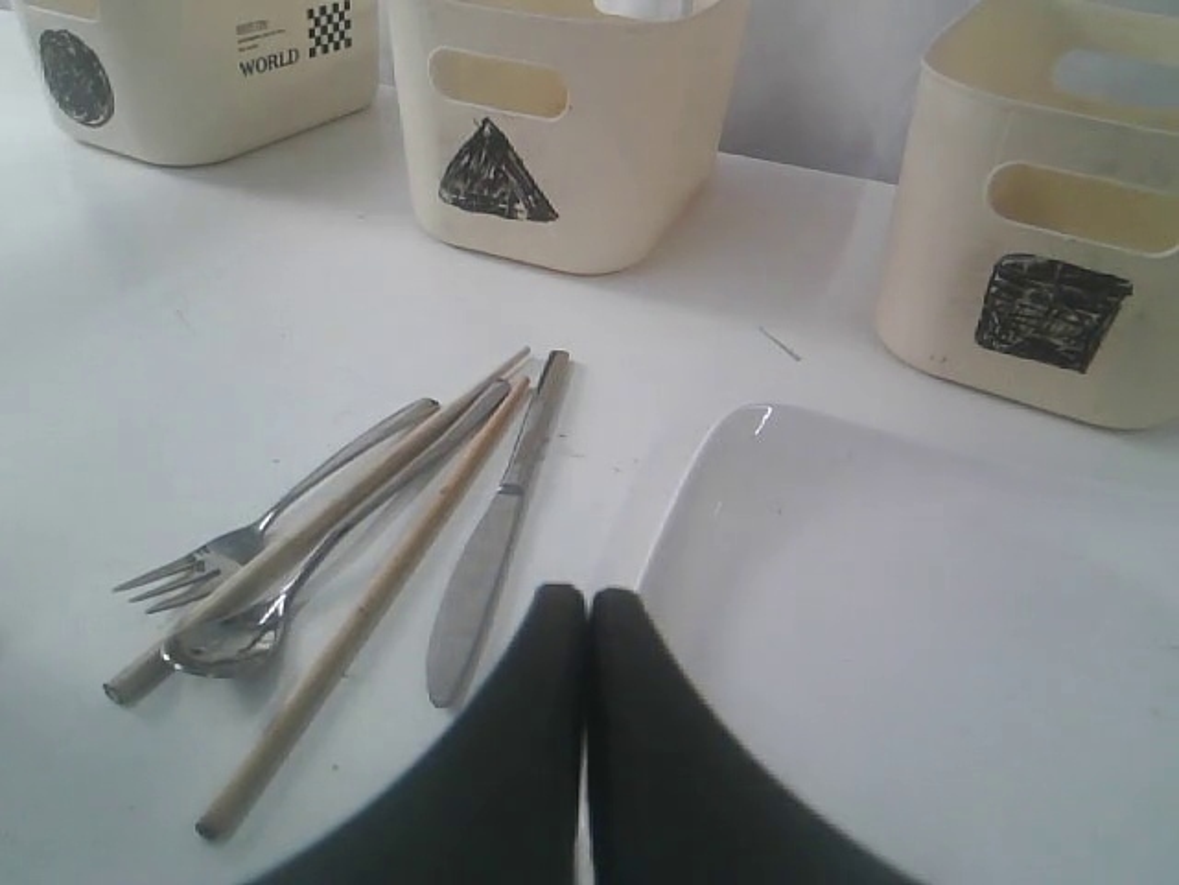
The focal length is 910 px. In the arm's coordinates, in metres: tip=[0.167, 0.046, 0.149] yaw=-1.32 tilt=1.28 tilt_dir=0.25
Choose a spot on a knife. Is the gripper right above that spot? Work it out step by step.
Knife: pixel (472, 590)
Going straight down, the gripper lands: below the picture
Gap right in the picture ≈ -0.040 m
Gap up in the picture ≈ 0.160 m
Picture right, in the arm's axes = (cos(yaw), sin(yaw)) = (cos(-1.32), sin(-1.32)) = (0.248, -0.969)
Picture up, in the arm's axes = (-sin(yaw), cos(yaw)) = (0.969, 0.248)
Move = gap right * picture right + gap up * picture up = -0.040 * (0.248, -0.969) + 0.160 * (0.969, 0.248) = (0.145, 0.078) m
New position = tip + move = (0.167, 0.046) + (0.145, 0.078) = (0.312, 0.124) m
Length of the move = sqrt(0.145^2 + 0.078^2) = 0.165 m
Lined up (within 0.02 m)? 0.165 >= 0.02, so no
